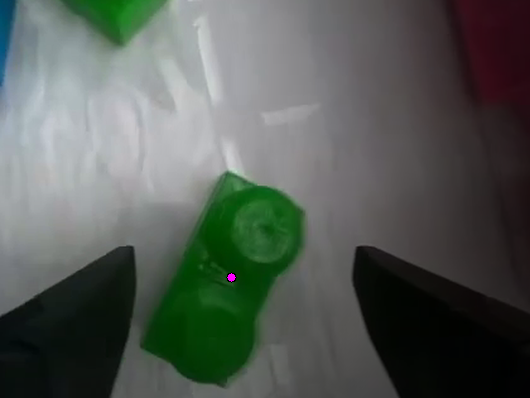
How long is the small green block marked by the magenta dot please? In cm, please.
close to 6 cm
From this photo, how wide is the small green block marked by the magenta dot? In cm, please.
I'd put it at 3 cm.
